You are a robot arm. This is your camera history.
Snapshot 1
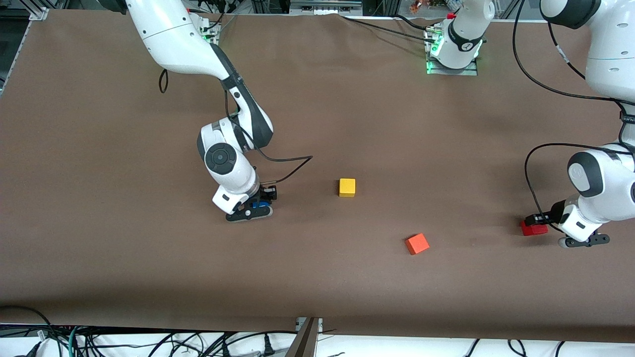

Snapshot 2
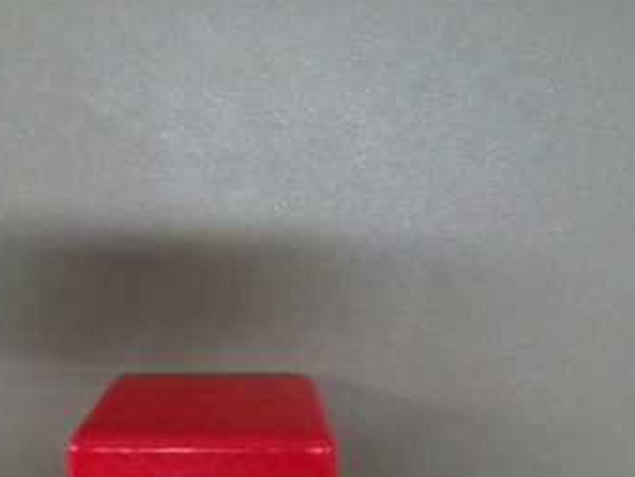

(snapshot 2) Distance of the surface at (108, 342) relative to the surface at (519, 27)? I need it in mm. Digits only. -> 121
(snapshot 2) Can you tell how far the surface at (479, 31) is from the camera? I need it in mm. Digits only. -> 176
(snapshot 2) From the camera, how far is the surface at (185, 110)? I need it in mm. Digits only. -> 168
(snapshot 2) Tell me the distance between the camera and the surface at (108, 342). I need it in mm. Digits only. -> 169
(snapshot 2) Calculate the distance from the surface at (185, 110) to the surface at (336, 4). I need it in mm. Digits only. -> 42
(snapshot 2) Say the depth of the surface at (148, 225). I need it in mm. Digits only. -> 169
